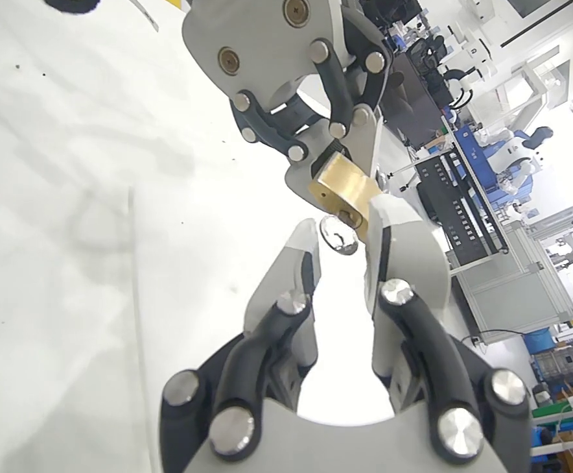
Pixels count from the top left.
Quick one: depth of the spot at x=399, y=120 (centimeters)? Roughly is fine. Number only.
412

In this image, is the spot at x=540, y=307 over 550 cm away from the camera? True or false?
False.

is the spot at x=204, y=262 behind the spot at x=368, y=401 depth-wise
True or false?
False.

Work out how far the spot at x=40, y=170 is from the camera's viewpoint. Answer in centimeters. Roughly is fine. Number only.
21

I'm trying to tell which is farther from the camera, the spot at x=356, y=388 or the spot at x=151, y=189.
spot at x=356, y=388

